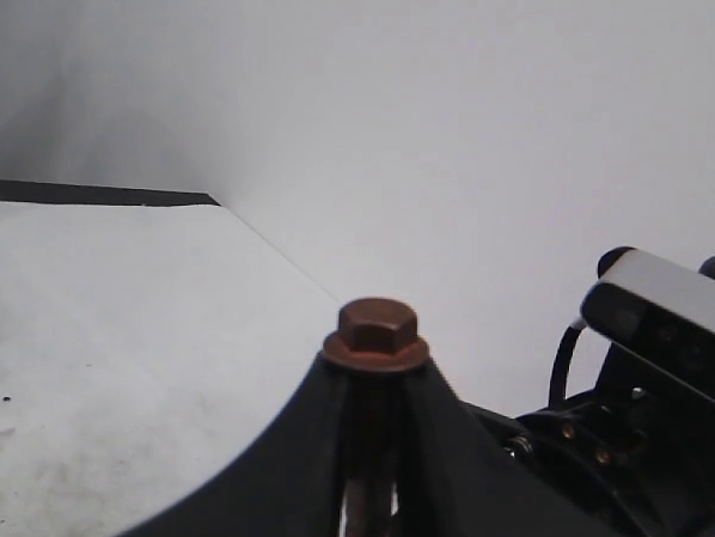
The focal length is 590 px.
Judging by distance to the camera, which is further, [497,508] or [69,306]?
[69,306]

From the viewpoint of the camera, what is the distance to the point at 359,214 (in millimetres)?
784

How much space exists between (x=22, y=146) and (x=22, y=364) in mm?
762

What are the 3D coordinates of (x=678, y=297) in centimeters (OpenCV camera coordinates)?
(9.6, 0.8, 17.8)

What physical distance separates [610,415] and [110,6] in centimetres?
95.1

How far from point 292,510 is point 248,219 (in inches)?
32.33

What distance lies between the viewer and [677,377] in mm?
182

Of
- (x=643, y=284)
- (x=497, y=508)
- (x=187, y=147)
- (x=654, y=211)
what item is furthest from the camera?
(x=187, y=147)

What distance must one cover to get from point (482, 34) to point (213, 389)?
0.48 m

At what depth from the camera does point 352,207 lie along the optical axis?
30.95 inches

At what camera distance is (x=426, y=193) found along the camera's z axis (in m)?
0.73

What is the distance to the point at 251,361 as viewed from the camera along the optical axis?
22.87 inches

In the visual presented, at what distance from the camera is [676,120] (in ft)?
1.93

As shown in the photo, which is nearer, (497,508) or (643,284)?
(497,508)

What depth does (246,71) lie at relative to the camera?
0.82 m

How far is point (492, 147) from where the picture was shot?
68.2 cm

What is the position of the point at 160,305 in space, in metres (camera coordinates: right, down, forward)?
(-0.191, 0.036, 0.579)

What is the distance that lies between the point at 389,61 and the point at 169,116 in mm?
373

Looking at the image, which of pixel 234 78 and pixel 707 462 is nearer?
pixel 707 462

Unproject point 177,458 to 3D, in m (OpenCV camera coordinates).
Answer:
(-0.126, 0.133, 0.424)

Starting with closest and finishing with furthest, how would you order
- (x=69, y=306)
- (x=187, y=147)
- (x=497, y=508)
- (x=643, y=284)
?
(x=497, y=508) < (x=643, y=284) < (x=69, y=306) < (x=187, y=147)

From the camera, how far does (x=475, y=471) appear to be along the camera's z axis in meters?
0.08

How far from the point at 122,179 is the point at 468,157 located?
1.884ft
